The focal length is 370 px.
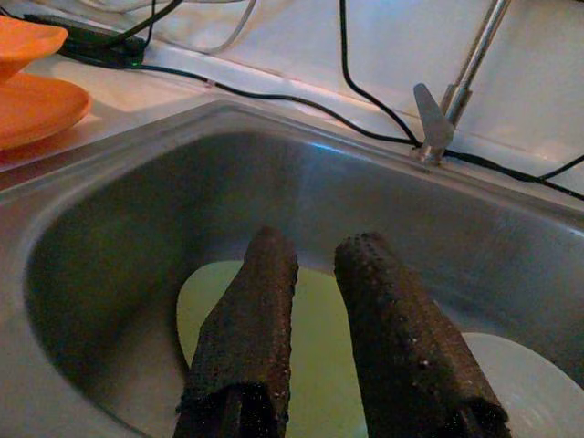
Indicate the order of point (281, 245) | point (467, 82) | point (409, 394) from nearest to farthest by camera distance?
point (409, 394)
point (281, 245)
point (467, 82)

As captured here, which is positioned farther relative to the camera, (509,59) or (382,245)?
(509,59)

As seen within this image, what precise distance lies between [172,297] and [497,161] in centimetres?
42.0

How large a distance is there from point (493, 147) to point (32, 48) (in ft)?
1.561

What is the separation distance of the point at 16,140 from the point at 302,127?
0.282 meters

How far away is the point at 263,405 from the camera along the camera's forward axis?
0.186 ft

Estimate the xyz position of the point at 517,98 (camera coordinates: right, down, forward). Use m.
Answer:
(0.269, -0.139, 0.433)

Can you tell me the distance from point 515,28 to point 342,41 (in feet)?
0.647

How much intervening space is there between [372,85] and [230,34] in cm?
19.4

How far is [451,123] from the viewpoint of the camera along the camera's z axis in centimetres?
40.6

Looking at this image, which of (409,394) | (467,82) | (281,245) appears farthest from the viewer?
(467,82)

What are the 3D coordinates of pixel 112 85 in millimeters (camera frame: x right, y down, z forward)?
(-196, -141, 395)

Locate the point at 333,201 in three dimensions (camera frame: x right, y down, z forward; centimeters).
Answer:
(4.8, -1.6, 42.4)

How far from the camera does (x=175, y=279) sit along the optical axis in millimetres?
355

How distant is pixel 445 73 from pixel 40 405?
18.29 inches

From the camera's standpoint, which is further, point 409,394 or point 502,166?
point 502,166

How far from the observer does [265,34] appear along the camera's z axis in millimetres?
457

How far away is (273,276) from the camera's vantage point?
75mm

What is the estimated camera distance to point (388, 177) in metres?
0.405

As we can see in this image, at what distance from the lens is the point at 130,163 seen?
0.252m

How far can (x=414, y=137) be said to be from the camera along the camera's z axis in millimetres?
448

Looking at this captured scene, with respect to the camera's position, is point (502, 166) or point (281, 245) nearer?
point (281, 245)

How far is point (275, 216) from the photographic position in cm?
42.6
